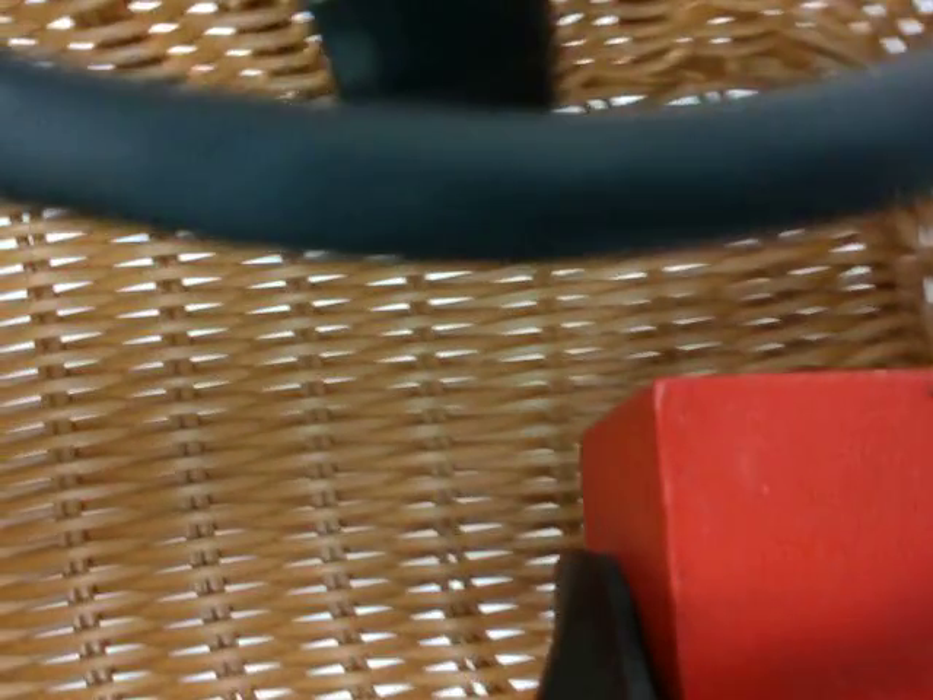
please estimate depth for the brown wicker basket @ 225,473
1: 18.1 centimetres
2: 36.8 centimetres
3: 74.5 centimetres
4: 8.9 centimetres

1

